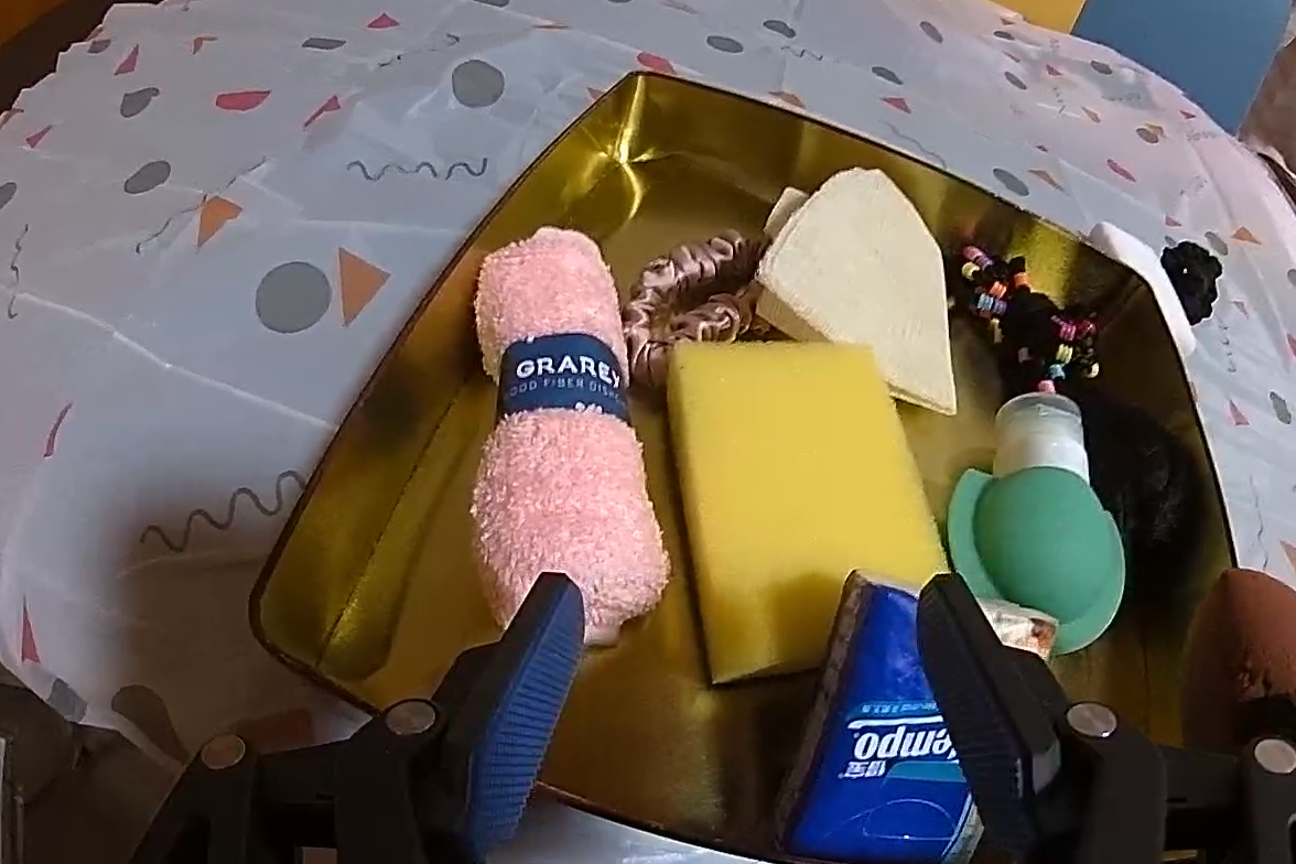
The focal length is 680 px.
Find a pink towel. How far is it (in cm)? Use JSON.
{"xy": [558, 500], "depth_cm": 15.5}
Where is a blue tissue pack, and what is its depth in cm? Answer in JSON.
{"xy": [876, 789], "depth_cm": 13.5}
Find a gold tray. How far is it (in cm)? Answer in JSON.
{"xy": [368, 595], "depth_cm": 16.0}
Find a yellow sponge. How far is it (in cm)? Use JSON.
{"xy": [797, 471], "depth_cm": 18.9}
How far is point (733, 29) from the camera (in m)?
0.467
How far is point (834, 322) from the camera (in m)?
0.230
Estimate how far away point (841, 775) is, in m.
0.135
